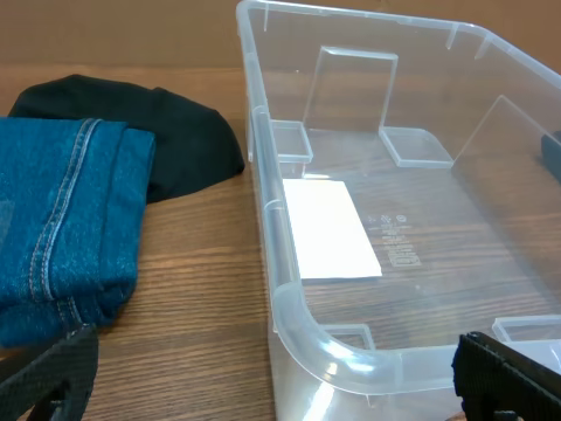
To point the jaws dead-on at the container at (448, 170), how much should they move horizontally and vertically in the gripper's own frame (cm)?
right: 19.5 centimetres, down: 7.8 centimetres
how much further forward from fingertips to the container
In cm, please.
34.5 centimetres
